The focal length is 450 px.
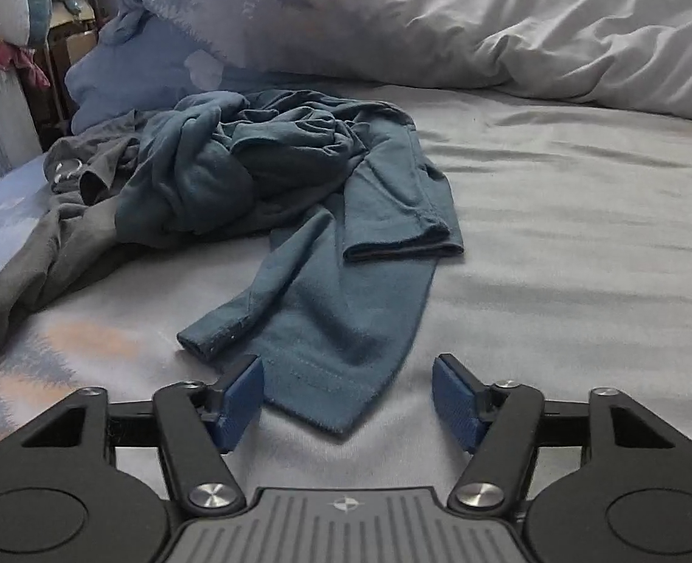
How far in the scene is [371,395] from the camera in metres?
0.156

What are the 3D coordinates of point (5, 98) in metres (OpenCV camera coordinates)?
(-0.890, -0.461, 0.869)

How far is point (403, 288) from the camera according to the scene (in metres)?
0.203

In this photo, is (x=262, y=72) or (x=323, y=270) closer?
(x=323, y=270)

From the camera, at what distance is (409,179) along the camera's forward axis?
27.9 centimetres

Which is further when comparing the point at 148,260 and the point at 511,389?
the point at 148,260

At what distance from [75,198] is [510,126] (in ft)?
1.367

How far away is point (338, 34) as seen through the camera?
0.540 meters

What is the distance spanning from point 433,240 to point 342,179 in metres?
0.098

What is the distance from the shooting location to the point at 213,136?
0.932 ft

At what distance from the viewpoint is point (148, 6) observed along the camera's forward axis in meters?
0.620

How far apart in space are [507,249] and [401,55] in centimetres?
40.0

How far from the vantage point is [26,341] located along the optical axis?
0.696ft

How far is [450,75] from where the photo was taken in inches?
19.81

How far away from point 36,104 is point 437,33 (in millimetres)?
1130

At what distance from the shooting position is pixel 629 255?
0.199 m

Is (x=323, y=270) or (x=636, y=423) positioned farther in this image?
(x=323, y=270)

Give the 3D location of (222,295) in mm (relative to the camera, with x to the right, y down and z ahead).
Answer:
(-63, 7, 227)

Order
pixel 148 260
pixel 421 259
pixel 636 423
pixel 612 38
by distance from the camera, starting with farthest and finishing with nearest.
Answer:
pixel 612 38, pixel 148 260, pixel 421 259, pixel 636 423

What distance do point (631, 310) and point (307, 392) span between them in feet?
0.461

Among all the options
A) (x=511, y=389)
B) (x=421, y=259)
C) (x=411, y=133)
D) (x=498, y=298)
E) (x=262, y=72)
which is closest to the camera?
(x=511, y=389)

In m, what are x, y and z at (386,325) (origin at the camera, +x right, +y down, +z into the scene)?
(0.016, 0.018, 0.184)

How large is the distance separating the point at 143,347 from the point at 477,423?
0.162 metres
